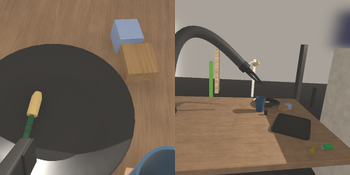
Along the camera's viewing axis, the plug at <32, 112> is 300 millimetres out.
The distance separating the point at <51, 115> and the point at <169, 49> is roughly 232 millimetres.
The scene depth at the block at <138, 62> is 336 millimetres.
The distance from the camera to the plate at <64, 124> is 311 millimetres.
The z-distance from the camera to the point at <164, 6> is 442 millimetres.
The camera is separated from the point at <130, 84> by 353 millimetres.
